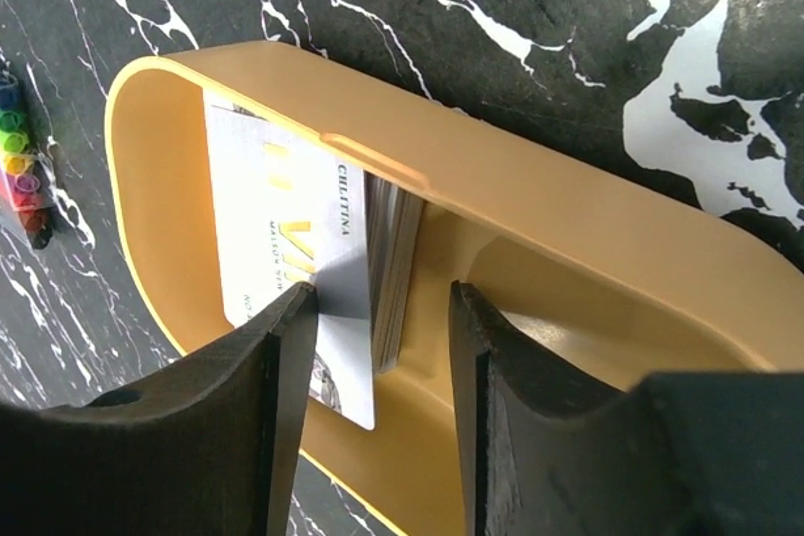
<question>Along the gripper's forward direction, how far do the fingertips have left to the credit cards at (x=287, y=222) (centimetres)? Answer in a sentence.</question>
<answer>Moving straight along its axis, the tool tip reaches the level of the credit cards at (x=287, y=222) after 1.1 centimetres.</answer>
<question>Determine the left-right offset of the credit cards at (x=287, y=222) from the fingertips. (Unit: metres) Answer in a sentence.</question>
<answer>The sideways correction needed to align the end effector with the credit cards at (x=287, y=222) is 0.023 metres to the left.</answer>
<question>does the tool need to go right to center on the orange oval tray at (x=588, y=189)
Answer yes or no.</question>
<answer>Yes</answer>
